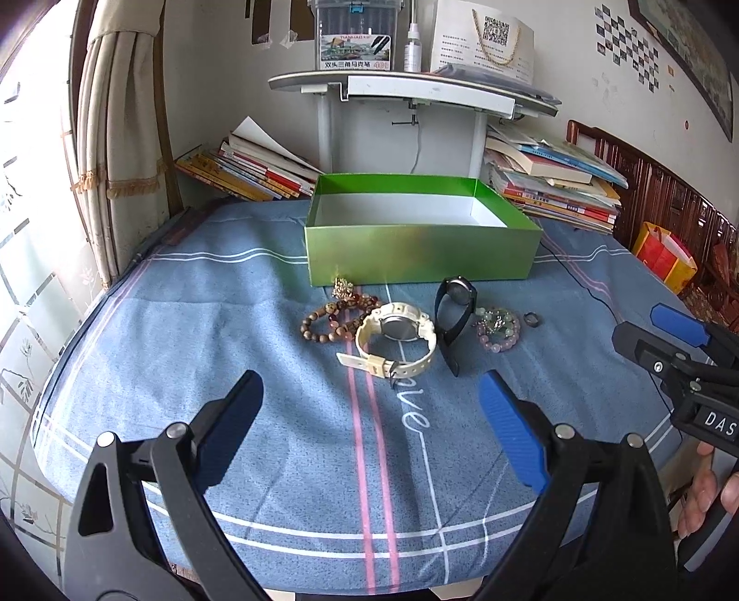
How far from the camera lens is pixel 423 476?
15.6 cm

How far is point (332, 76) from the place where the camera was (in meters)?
0.30

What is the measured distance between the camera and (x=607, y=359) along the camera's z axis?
0.22 meters

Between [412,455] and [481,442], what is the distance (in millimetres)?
52

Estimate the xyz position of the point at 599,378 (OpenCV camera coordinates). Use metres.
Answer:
(0.232, 0.085, 0.206)

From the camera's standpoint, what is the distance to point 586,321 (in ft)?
0.89

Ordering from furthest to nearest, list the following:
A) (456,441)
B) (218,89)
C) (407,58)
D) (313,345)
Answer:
(218,89), (407,58), (313,345), (456,441)

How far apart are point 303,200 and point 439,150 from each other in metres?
0.36

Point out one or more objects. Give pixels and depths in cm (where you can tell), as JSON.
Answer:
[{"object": "curtain", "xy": [120, 139]}, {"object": "small gold trinket", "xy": [343, 287], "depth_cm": 29.6}, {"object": "dark ring", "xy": [531, 320]}, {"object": "cream watch", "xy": [397, 340], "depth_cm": 25.3}, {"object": "white shelf stand", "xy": [411, 93], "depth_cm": 30.9}, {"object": "open green box", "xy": [423, 252], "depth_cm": 29.5}]

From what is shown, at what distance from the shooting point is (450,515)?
133 millimetres

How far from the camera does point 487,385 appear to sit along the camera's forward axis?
4.08 inches

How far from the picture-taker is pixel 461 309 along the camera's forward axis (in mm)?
289

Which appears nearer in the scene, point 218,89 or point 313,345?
point 313,345

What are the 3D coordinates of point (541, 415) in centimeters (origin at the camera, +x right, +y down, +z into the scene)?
(5.6, 4.0, 7.5)

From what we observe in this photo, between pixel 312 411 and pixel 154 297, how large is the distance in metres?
0.27

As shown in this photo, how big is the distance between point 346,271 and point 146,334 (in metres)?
0.24

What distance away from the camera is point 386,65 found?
15.00 inches

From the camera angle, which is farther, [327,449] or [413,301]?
[413,301]
